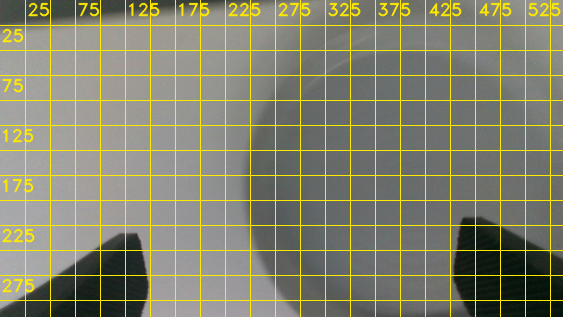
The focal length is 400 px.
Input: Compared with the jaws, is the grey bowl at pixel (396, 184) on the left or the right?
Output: right
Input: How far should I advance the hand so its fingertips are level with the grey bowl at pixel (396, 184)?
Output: about 10 cm
